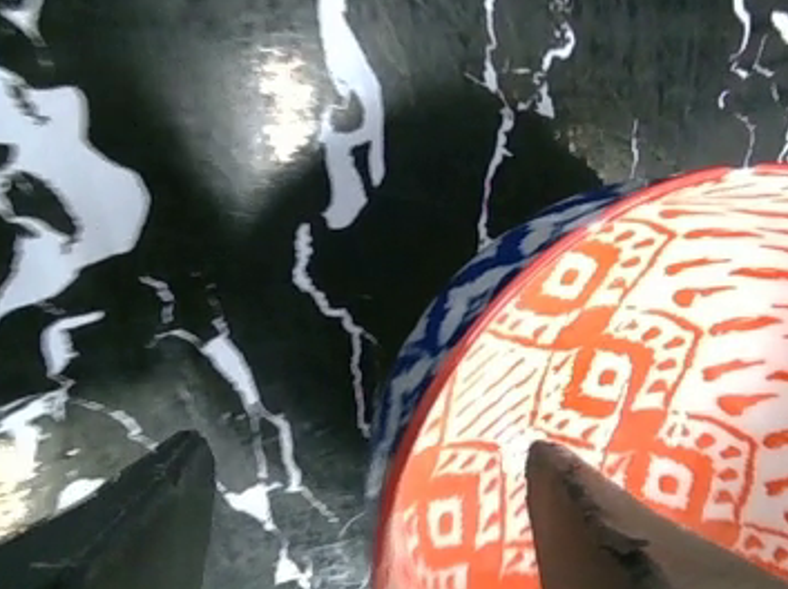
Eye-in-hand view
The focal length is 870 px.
Q: Should a rope on the round ceramic bowl seen at (731, 342) be pulled leftwards to centre it in the frame?
A: Yes.
Q: To centre the round ceramic bowl seen at (731, 342) in a zoomed-in view, which direction should the image itself be dragged, right or left?
A: Left.
